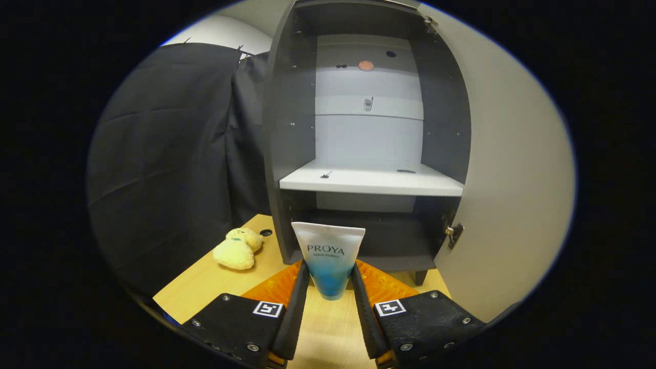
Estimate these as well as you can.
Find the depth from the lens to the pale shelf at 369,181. 9.1 cm.
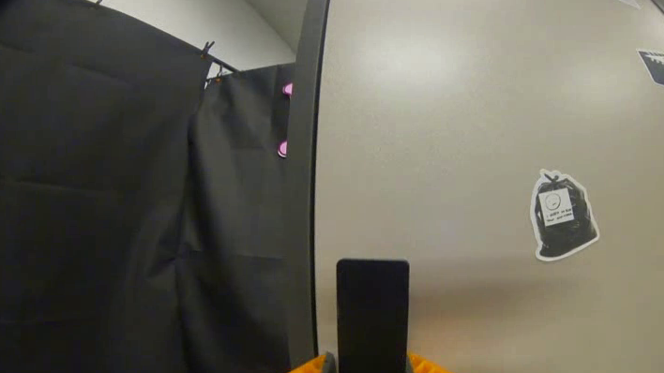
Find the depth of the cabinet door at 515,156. 13.8 cm.
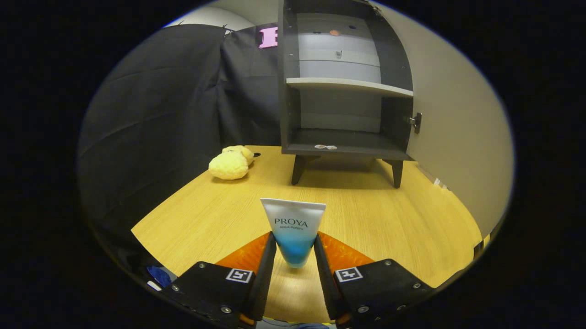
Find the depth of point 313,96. 17.9 cm.
